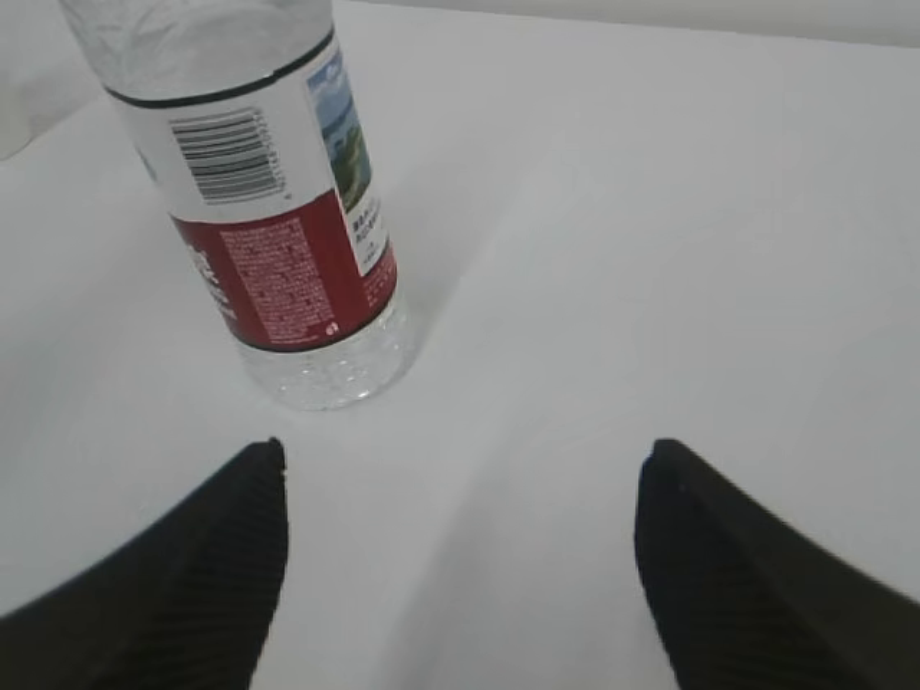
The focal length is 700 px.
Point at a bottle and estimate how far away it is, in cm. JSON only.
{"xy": [227, 89], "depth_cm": 16.8}
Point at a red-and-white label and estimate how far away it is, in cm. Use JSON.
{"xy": [263, 176], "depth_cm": 18.3}
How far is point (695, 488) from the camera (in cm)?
9.6
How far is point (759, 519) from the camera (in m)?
0.09
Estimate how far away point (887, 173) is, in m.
0.31
